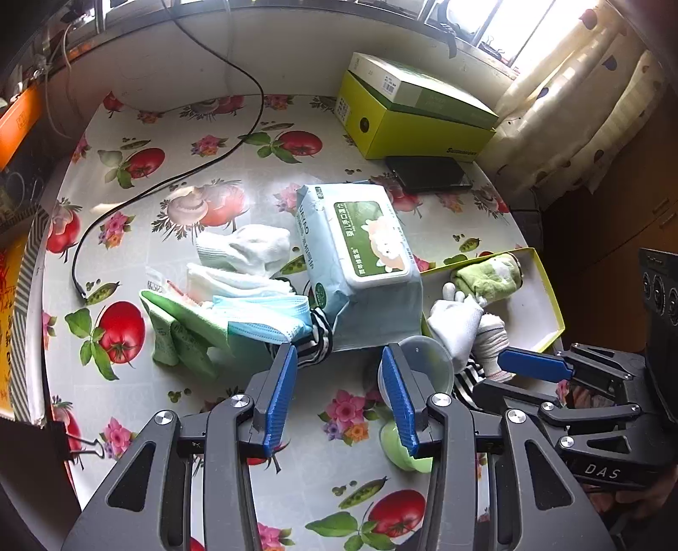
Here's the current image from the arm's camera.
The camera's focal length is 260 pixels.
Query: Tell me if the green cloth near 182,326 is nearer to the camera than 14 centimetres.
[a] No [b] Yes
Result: [a]
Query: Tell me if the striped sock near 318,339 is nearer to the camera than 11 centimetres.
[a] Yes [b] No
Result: [b]
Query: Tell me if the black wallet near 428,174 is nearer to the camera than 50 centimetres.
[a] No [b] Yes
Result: [b]
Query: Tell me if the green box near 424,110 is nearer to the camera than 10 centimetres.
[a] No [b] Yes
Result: [a]
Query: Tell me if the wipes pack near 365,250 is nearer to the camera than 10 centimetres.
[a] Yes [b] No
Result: [b]
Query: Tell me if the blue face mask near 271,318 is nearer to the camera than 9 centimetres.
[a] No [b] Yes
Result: [a]
